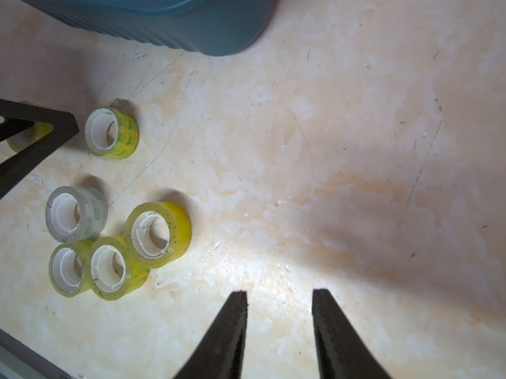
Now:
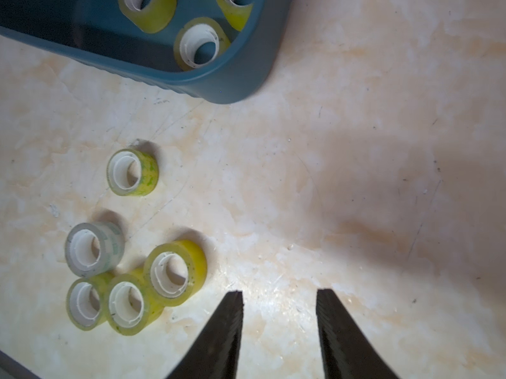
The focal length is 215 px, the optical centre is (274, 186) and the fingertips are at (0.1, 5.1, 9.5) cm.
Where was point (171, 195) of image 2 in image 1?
[153, 155]
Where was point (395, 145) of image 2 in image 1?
[391, 85]
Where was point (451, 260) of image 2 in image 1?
[454, 209]
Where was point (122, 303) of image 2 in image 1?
[105, 269]
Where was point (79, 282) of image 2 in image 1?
[61, 248]
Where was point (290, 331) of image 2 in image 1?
[279, 292]
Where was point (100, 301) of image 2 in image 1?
[82, 266]
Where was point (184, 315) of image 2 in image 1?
[169, 280]
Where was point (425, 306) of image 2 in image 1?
[425, 259]
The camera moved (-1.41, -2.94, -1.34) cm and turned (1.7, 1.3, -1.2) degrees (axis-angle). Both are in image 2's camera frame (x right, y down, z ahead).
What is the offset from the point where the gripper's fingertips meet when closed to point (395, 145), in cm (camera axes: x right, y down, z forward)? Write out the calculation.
Same point in image 1: (391, 85)
Lens distortion: small
With the camera's turn undone = (391, 85) rotated by (-1.7, -1.3, 1.2) degrees = (385, 96)
Parallax in y = 96 − 145 = -49 px
Pixels from centre = 96 − 186 = -90 px
Depth = (focal length × move down − pixels from centre × move ahead) ÷ parallax = (215 × (-2.94) − (-90) × (-1.34)) ÷ (-49) = (-632.1 − 120.6) ÷ (-49) = -752.7 ÷ (-49) = 15.4 cm
Right of the camera ≈ 8.6 cm
Down from the camera ≈ -2.7 cm
From the fingertips = (right, down, depth) − fingertips = (8.6, -2.7, 15.4) − (0.1, 5.1, 9.5) = (8.5, -7.8, 5.9) cm
Would closing now pinch that exact spot? no
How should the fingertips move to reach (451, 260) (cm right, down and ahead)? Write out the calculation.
Same point in image 1: (454, 209)
Lens distortion: small
With the camera's turn undone = (454, 209) rotated by (-1.7, -1.3, 1.2) degrees = (446, 219)
Parallax in y = 219 − 260 = -41 px
Pixels from centre = 219 − 186 = 33 px
Depth = (focal length × move down − pixels from centre × move ahead) ÷ parallax = (215 × (-2.94) − 33 × (-1.34)) ÷ (-41) = (-632.1 − (-44.22)) ÷ (-41) = -587.88 ÷ (-41) = 14.3 cm
Right of the camera ≈ 11.8 cm
Down from the camera ≈ 4.6 cm
From the fingertips = (right, down, depth) − fingertips = (11.8, 4.6, 14.3) − (0.1, 5.1, 9.5) = (11.7, -0.5, 4.8) cm
Would closing now pinch that exact spot? no
